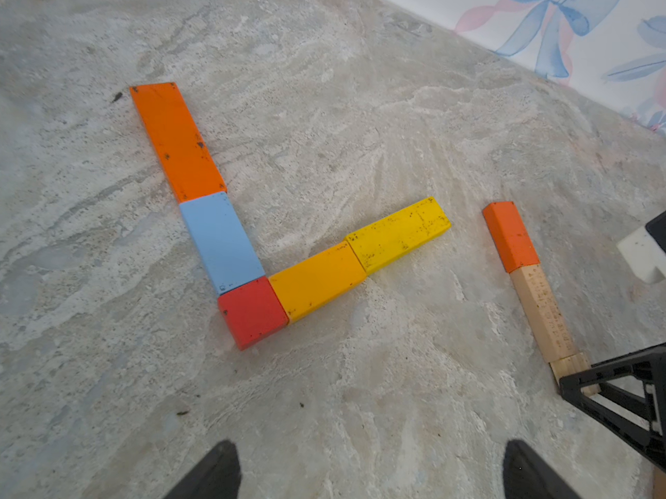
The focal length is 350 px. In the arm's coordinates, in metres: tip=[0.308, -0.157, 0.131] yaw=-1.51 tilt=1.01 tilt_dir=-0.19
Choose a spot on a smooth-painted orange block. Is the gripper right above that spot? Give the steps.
Smooth-painted orange block: pixel (193, 176)
Where the gripper would land: (296, 455)
Gap right in the picture ≈ -0.083 m
Gap up in the picture ≈ 0.145 m
Picture right, in the arm's axes = (cos(yaw), sin(yaw)) = (cos(-1.51), sin(-1.51)) = (0.061, -0.998)
Picture up, in the arm's axes = (-sin(yaw), cos(yaw)) = (0.998, 0.061)
Move = gap right × picture right + gap up × picture up = -0.083 × (0.061, -0.998) + 0.145 × (0.998, 0.061) = (0.140, 0.092) m
Target = tip + move = (0.308, -0.157) + (0.140, 0.092) = (0.448, -0.065) m
Distance to move = √(0.140² + 0.092²) = 0.168 m
Lined up (within 0.02 m)? 0.168 ≥ 0.02, so no
